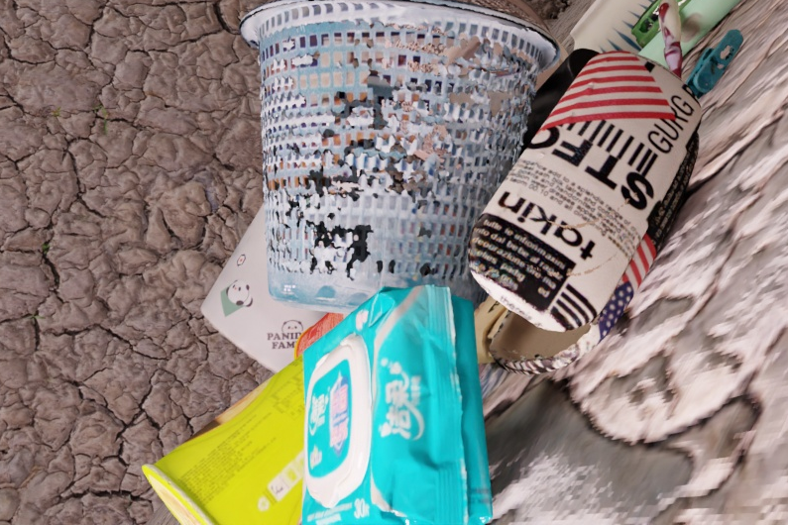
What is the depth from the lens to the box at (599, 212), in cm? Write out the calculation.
Edge pixels: (671, 71), (483, 363)
True span across the line of sight ≈ 15.9 cm
Span in the image = √((671 - 483)² + (363 - 71)²) = 347 px
Focal length ≈ 910 px
Depth = focal length × true span / span in the image = 910 × 15.9 / 347 = 41.7 cm
